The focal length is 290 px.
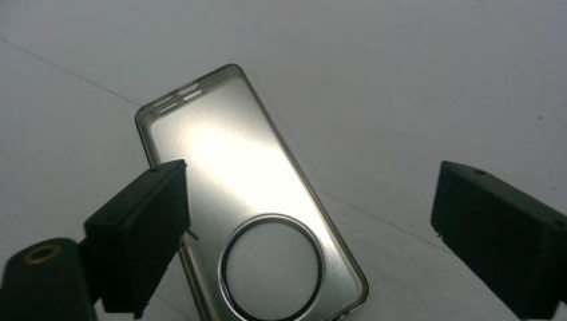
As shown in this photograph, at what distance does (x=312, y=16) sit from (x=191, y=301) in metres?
0.209

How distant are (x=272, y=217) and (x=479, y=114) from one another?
0.140 m

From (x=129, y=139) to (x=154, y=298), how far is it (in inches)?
4.16

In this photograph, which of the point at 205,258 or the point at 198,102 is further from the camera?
the point at 198,102

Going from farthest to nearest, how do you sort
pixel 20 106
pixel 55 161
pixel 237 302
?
pixel 20 106
pixel 55 161
pixel 237 302

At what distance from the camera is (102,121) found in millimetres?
209

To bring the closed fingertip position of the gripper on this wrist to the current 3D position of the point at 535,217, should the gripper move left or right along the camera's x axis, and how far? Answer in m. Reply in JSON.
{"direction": "right", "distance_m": 0.046}

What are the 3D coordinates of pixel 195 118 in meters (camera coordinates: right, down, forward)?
(-0.060, -0.029, 0.200)

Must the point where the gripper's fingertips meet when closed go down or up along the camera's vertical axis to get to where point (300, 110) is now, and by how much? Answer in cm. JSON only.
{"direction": "up", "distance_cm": 3.9}

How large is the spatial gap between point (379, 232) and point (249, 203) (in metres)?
0.075

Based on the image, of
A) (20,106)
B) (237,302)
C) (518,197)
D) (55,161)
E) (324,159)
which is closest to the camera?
(518,197)

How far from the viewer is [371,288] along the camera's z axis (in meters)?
0.149

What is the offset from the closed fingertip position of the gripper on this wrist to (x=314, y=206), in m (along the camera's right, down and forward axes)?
(0.010, 0.020, 0.055)

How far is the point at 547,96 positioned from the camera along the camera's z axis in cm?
17.4

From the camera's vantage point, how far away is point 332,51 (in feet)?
0.675

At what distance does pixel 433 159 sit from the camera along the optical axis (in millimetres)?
169

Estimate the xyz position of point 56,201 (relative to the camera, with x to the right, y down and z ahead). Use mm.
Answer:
(-149, 27, 190)

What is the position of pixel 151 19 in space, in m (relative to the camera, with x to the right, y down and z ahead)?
(-0.110, -0.118, 0.241)

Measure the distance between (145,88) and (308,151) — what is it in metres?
0.132

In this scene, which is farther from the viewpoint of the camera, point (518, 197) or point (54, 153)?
point (54, 153)

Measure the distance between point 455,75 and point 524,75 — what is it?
4.1cm

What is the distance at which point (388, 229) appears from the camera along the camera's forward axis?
158 mm

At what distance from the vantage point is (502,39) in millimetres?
192

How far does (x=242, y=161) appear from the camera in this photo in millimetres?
183

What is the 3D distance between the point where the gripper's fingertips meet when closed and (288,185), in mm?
63

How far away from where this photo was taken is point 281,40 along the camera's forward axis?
215mm

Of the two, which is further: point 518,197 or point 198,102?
point 198,102
